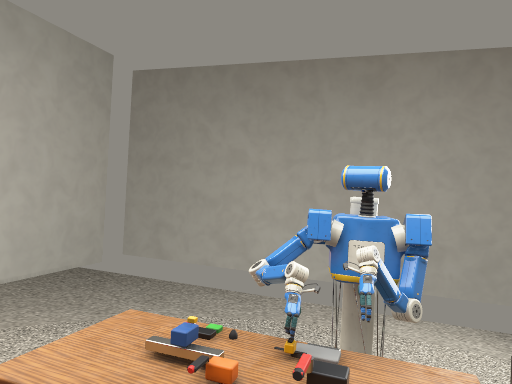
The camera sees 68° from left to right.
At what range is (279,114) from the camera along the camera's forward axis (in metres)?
6.055

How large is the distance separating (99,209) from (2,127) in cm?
197.1

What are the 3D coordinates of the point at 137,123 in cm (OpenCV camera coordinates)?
(-217.0, -125.5, 695.9)

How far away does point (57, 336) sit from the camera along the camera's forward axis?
10.433 feet

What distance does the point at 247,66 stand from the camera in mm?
6252

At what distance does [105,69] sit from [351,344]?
18.920ft

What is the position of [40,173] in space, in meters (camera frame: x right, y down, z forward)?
(-2.871, -0.247, 5.063)

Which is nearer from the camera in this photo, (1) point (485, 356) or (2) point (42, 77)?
(1) point (485, 356)

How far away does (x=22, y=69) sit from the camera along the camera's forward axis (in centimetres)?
473.8

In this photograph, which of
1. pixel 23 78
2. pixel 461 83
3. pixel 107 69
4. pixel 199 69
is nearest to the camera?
pixel 23 78

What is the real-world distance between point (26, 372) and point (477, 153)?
5.510 meters

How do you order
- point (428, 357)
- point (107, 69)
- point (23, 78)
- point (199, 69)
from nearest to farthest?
1. point (428, 357)
2. point (23, 78)
3. point (107, 69)
4. point (199, 69)

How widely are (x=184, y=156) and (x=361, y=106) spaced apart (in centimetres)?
304.8

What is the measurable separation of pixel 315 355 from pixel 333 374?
0.721 ft

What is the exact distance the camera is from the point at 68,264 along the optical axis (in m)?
5.592

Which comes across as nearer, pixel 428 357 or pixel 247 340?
pixel 247 340

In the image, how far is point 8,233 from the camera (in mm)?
4684

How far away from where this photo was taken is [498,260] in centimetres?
501.3

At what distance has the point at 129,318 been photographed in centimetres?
167.0

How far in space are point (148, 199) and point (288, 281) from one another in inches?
229.04

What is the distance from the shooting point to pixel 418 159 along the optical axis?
17.584ft

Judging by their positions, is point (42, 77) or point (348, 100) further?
point (348, 100)

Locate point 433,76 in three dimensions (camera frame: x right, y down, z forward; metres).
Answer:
(2.482, -1.615, 5.313)
